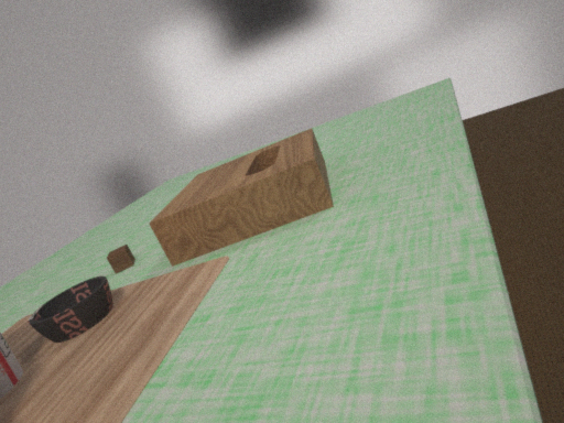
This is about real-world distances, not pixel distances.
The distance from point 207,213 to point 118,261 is 14.2 cm.
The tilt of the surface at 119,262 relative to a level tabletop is 90 degrees.
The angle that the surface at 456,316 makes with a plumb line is 90 degrees.
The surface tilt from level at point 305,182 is 90 degrees.
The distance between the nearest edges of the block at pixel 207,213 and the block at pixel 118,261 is 6.4 cm.
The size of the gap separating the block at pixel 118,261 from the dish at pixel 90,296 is 7.1 cm.
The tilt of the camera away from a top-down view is 74 degrees.
